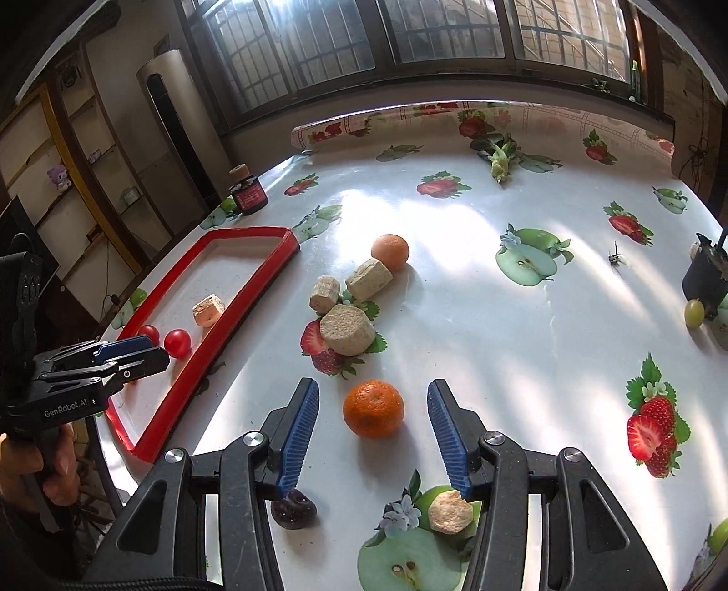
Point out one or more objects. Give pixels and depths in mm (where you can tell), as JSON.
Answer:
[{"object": "green grape", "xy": [694, 313]}, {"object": "dark fruit", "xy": [294, 508], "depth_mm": 126}, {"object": "table", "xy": [478, 318], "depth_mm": 204}]

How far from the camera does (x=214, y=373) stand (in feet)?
0.763

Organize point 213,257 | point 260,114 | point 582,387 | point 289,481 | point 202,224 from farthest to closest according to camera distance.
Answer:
point 260,114
point 202,224
point 213,257
point 582,387
point 289,481

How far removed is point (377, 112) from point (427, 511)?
2.004ft

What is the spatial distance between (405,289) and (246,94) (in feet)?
7.612

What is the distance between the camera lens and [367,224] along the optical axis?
32.4 centimetres

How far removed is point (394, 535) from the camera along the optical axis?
0.403ft

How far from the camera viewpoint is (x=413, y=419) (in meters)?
0.169

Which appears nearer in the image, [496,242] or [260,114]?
[496,242]

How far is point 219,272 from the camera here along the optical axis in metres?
0.344

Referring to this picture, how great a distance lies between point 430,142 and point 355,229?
0.327 meters

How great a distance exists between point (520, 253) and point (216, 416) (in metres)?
0.312

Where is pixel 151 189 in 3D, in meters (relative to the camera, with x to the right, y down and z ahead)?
(-1.581, -0.889, 1.404)

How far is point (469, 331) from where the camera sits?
0.199m

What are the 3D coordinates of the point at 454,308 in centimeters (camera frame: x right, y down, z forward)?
(6.6, -0.4, 21.6)

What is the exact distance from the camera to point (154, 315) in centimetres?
32.5

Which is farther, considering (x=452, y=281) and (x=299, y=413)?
(x=452, y=281)

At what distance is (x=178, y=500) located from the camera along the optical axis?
0.046 m
